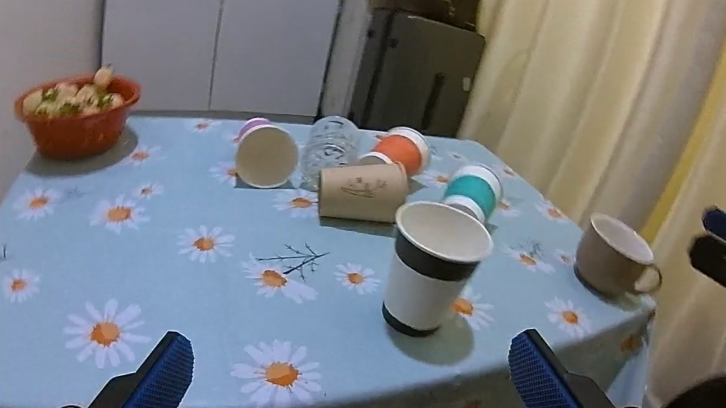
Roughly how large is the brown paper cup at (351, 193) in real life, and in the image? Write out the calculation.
Actual size ≈ 9.2 cm
Edges: (319, 193), (408, 193)
Size in the image = 408 - 319 = 89 px
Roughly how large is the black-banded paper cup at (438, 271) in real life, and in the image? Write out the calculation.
Actual size ≈ 10.5 cm
Edges: (429, 334), (448, 206)
Size in the image = sqrt((448 - 429)^2 + (334 - 206)^2) = 129 px
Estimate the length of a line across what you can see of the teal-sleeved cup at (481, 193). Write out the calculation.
Actual size ≈ 6.4 cm
Edges: (452, 179), (499, 202)
Size in the image = sqrt((499 - 452)^2 + (202 - 179)^2) = 52 px
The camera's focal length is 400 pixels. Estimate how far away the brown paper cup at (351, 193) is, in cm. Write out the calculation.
Distance = focal length * actual size / size in the image = 400 * 9.2 / 89 = 41.3 cm
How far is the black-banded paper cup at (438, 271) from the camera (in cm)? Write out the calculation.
Distance = focal length * actual size / size in the image = 400 * 10.5 / 129 = 32.6 cm
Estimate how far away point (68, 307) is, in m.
0.246
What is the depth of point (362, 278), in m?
0.364
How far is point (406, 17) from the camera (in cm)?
120.6
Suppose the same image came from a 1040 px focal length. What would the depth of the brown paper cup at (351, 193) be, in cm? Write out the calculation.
Distance = focal length * actual size / size in the image = 1040 * 9.2 / 89 = 107.5 cm
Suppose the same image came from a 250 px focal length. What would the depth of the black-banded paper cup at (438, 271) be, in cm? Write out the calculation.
Distance = focal length * actual size / size in the image = 250 * 10.5 / 129 = 20.3 cm
